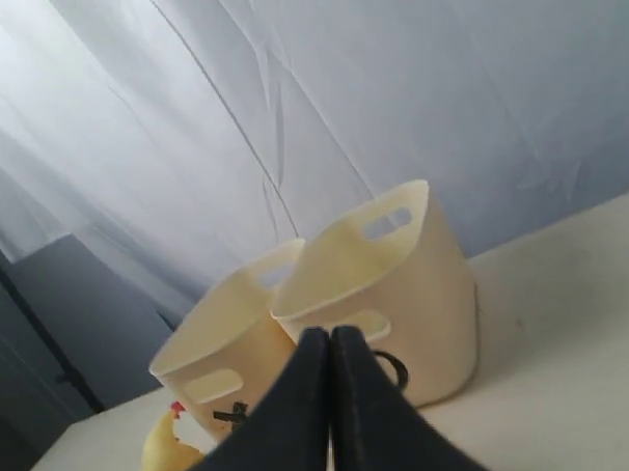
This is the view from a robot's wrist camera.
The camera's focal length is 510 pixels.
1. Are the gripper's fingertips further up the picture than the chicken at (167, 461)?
Yes.
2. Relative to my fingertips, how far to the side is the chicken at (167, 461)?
It's 0.151 m left.
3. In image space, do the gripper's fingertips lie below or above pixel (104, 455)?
In the photo, the gripper's fingertips are above pixel (104, 455).
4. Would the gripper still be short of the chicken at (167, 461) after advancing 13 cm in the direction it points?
Yes
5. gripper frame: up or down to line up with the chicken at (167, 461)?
Go down.
